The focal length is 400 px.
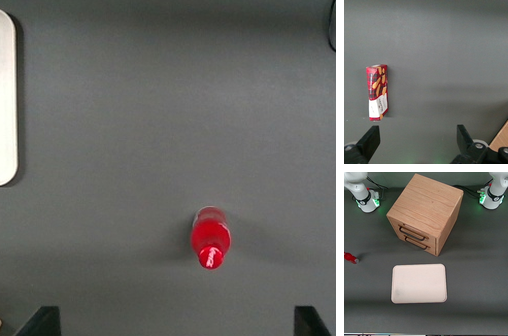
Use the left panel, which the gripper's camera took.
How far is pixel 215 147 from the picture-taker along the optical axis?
0.607 metres

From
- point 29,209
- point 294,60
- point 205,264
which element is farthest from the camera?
point 29,209

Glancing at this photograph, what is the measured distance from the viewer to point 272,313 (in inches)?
24.36

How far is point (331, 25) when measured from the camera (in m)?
0.579

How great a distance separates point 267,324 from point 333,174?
26.1 cm

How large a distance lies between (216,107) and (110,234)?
0.842ft

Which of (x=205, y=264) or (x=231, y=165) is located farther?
(x=231, y=165)

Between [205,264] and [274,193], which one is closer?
[205,264]

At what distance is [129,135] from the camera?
0.618 metres

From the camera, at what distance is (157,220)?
0.624 meters

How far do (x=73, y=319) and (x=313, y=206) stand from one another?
1.394 feet

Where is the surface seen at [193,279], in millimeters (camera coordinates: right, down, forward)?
(41, 178, 626)

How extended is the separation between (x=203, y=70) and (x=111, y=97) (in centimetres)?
14.5

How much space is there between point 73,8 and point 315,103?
392mm

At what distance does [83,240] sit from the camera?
2.090 feet

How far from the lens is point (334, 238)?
0.601 m

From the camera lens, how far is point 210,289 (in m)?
0.625

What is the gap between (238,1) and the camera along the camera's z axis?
1.930 feet

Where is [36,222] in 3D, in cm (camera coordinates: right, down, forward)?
(-20.6, 8.8, 64.2)

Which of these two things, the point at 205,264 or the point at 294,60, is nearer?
the point at 205,264

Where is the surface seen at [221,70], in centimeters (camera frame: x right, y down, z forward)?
(8.2, -14.7, 59.8)

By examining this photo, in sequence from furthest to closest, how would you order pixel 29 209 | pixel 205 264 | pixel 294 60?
pixel 29 209
pixel 294 60
pixel 205 264

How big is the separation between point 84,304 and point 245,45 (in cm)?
47.9
